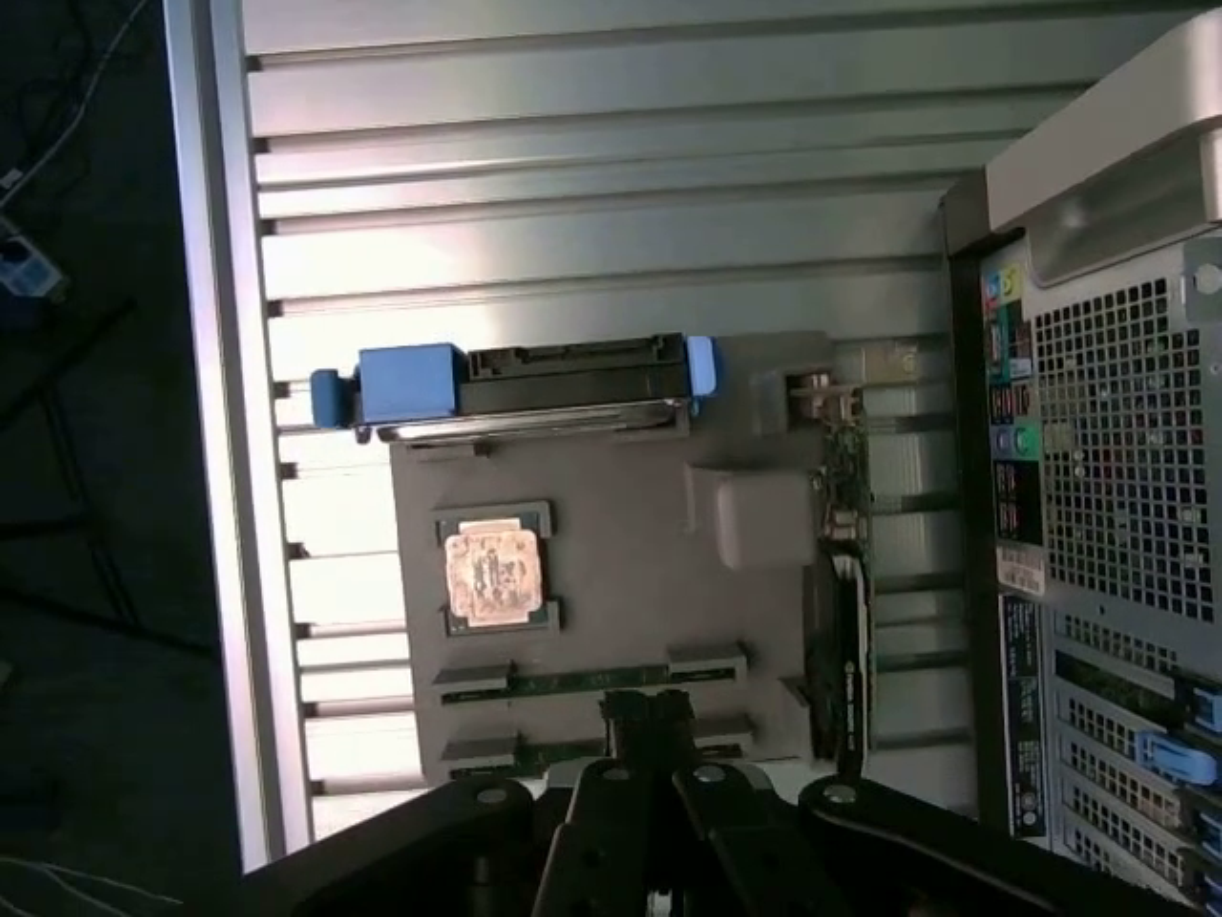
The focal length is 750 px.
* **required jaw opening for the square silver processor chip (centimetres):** 4.3
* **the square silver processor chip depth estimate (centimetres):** 34.9
